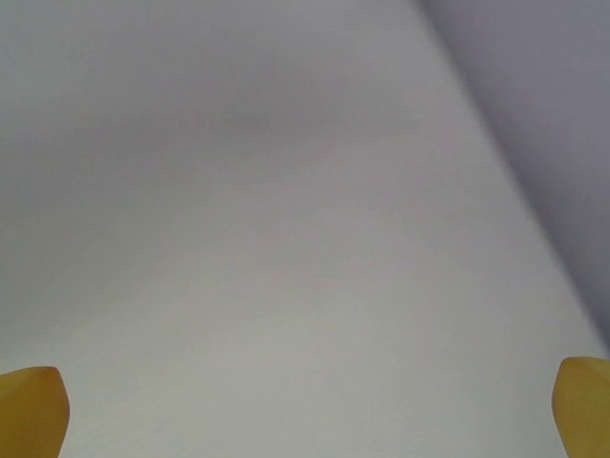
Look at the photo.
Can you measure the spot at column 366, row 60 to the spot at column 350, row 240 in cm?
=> 26.8
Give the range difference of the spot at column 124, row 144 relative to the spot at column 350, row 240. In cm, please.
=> -11.5
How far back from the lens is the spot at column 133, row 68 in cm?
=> 30.6
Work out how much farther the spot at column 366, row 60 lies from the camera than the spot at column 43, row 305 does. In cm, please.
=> 35.0
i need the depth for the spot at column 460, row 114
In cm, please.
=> 70.9
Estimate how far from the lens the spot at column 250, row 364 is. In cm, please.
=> 27.8
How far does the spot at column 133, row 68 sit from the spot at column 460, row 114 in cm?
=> 52.8
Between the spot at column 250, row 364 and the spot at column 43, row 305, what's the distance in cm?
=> 11.5
